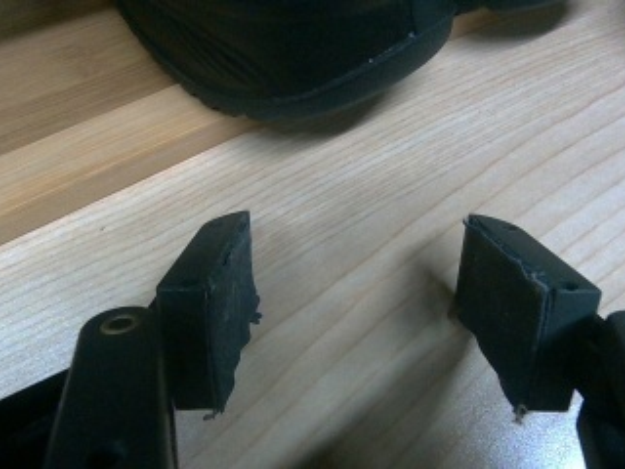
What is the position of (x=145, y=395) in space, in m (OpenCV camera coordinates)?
(-0.021, 0.020, 0.053)

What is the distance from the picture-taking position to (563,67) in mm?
148

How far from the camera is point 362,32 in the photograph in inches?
3.73

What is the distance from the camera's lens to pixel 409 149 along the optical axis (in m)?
0.130

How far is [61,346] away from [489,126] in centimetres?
13.6

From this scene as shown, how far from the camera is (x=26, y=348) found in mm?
101

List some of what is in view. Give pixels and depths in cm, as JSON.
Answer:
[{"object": "black shoe", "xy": [286, 49], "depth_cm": 9.6}]

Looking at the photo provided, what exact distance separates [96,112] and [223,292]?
3.57 inches

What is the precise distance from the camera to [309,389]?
9.6 cm

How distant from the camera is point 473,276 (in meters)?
0.086

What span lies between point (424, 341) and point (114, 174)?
0.306ft

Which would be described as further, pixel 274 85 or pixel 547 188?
pixel 547 188

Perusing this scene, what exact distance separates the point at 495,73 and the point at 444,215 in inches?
2.54

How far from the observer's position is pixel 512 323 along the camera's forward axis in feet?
0.242

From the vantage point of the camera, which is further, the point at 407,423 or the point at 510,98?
the point at 510,98

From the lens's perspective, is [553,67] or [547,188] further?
[553,67]

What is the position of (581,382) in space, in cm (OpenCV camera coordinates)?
(4.3, 2.4, 6.7)

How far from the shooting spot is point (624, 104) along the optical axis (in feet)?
0.459
